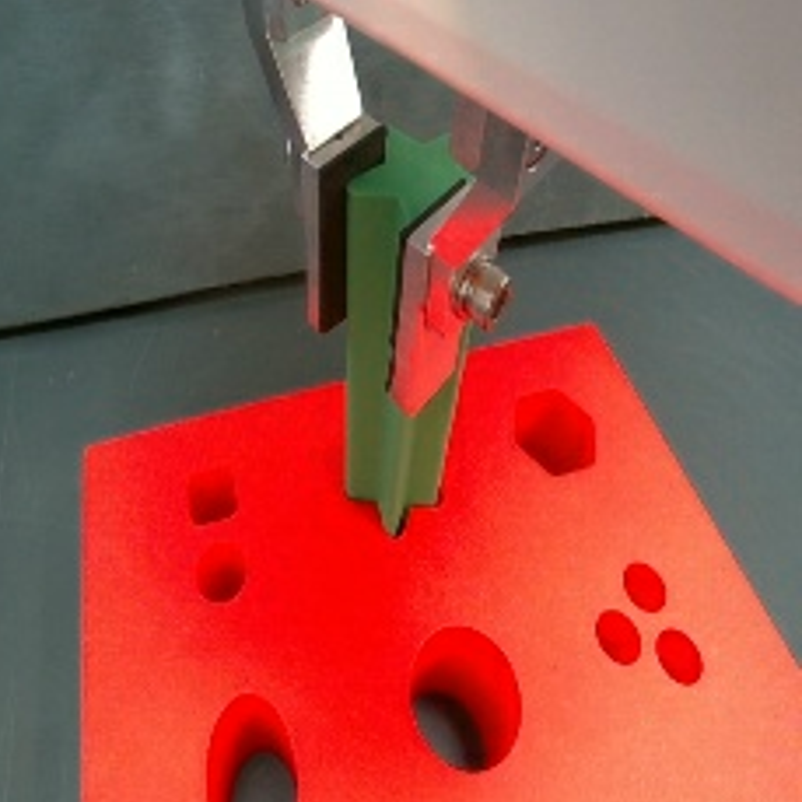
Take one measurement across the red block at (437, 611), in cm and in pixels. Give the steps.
Actual size ≈ 23.6 cm
Edges: (85, 611), (761, 611)
Size in the image = 761 - 85 = 676 px
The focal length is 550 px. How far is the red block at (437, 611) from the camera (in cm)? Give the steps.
Distance from the camera = focal length × actual size / size in the image = 550 × 23.6 / 676 = 19.2 cm
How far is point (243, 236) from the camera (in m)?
0.33
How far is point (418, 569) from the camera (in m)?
0.20
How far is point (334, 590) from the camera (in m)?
0.19
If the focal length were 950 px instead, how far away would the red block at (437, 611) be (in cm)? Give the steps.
Distance from the camera = focal length × actual size / size in the image = 950 × 23.6 / 676 = 33.2 cm
